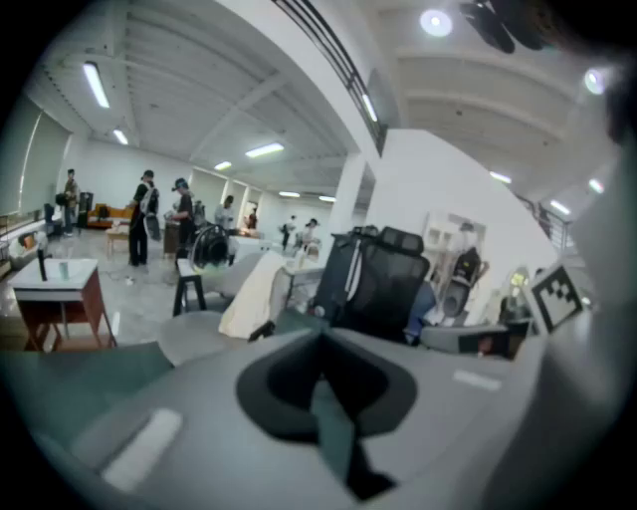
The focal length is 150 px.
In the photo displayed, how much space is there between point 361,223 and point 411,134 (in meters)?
2.940

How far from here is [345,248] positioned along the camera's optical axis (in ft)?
5.326

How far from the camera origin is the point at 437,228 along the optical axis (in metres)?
2.007

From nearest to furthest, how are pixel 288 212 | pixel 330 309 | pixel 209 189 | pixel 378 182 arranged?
pixel 330 309, pixel 378 182, pixel 209 189, pixel 288 212

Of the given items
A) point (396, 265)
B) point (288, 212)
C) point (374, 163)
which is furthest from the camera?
point (288, 212)

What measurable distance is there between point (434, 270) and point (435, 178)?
1.694 meters

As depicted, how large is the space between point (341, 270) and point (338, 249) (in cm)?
23.5

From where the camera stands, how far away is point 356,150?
1983mm

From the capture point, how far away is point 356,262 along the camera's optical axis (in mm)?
1575

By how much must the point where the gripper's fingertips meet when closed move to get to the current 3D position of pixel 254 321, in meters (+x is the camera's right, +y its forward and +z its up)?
(-0.305, 0.506, -0.244)

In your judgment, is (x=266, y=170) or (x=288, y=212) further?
(x=288, y=212)

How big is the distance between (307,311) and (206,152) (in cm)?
527.4

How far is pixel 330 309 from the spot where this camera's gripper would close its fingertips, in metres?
1.661

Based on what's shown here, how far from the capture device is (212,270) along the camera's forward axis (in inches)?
40.58

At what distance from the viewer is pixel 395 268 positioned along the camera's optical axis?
1.023 metres

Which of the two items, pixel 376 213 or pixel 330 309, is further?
pixel 376 213

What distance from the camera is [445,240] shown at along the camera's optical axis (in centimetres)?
194.5

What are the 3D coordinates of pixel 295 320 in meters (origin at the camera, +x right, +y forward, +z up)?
(-0.273, 1.562, -0.712)

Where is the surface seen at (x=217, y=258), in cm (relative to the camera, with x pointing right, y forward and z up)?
(-79.5, 103.3, -2.2)

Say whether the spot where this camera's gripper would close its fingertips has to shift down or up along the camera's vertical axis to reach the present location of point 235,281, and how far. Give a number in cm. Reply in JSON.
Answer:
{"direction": "down", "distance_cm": 8.7}

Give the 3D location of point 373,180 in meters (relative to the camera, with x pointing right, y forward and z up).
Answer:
(1.125, 2.845, 1.569)

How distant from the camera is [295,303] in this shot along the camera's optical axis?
6.488ft

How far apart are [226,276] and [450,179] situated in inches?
137.50

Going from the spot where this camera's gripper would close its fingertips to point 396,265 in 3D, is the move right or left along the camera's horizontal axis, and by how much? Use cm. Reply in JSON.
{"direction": "right", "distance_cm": 55.3}

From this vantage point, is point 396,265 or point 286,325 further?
point 286,325

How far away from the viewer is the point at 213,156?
364.8cm

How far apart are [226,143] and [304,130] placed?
90.53 inches
